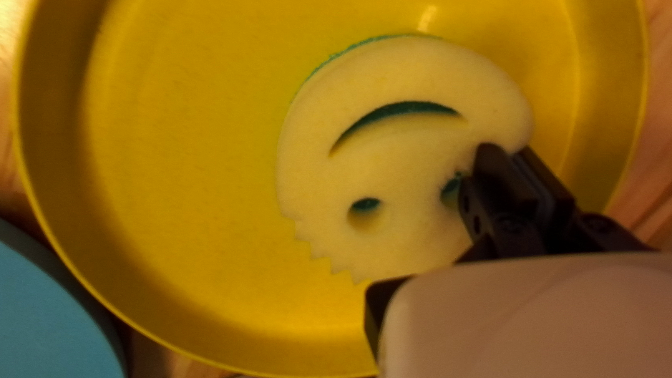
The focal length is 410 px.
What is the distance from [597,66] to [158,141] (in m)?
0.19

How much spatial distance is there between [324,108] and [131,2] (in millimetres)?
84

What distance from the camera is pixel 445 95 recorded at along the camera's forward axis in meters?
0.14

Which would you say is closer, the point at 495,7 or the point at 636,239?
the point at 636,239

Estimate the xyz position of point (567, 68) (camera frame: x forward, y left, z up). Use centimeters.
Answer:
(17.8, -10.2, 5.3)

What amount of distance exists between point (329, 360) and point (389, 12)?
17.9 centimetres

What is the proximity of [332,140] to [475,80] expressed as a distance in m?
0.05

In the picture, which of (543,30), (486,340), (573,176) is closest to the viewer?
(486,340)

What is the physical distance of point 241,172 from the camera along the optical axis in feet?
0.61

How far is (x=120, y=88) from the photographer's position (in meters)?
0.16

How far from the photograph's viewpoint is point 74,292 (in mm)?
182

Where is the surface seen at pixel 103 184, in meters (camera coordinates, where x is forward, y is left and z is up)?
(0.180, 0.103, 0.002)

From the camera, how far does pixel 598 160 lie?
0.19m

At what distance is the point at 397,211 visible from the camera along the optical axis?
0.522ft

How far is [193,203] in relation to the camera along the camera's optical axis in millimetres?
190

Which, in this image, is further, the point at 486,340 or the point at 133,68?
the point at 133,68

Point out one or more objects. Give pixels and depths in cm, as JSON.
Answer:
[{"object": "yellow plate", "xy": [202, 129], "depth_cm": 17.5}, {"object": "sponge", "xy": [410, 148], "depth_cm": 14.6}]

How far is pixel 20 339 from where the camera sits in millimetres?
214
